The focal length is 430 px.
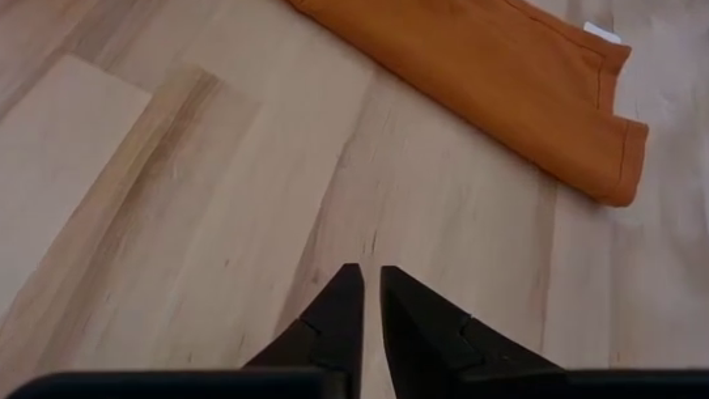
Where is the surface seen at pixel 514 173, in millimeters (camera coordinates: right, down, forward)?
(99, -16, 269)

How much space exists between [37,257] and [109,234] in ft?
0.084

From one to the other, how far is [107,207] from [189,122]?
0.054m

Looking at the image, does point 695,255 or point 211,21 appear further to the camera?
point 695,255

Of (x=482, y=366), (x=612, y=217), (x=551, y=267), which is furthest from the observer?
(x=612, y=217)

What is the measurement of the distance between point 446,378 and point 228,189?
0.152 m

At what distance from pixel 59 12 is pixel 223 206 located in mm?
119

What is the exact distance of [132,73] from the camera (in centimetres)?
19.4

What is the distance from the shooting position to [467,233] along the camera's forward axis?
0.779 feet

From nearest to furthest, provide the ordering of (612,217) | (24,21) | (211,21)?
(24,21)
(211,21)
(612,217)

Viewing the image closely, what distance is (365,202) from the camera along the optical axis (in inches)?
8.60

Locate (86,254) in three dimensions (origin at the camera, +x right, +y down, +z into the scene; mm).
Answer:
(-104, 21, 159)

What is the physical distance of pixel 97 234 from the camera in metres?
0.163

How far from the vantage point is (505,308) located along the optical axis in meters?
0.229

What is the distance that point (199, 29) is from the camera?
0.218 metres

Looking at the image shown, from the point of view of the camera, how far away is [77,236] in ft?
0.524

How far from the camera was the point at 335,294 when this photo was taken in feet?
0.279

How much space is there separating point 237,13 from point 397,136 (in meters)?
0.110

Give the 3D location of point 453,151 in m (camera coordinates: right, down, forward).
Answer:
(0.058, -0.029, 0.256)

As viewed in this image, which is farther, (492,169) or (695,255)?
(695,255)

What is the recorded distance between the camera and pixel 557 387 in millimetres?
36

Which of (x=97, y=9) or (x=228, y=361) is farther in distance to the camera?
(x=97, y=9)

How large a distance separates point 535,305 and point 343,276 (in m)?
0.179
